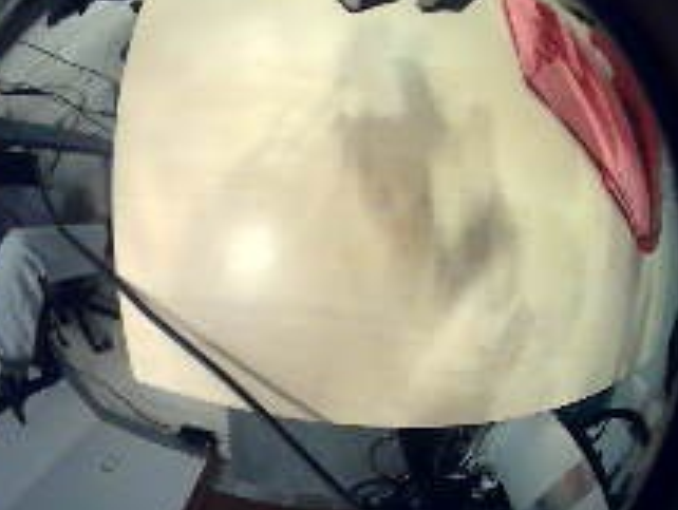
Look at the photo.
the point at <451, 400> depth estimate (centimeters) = 16
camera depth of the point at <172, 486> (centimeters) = 65
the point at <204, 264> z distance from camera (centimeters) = 13
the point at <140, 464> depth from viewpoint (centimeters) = 68
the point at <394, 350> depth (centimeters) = 15
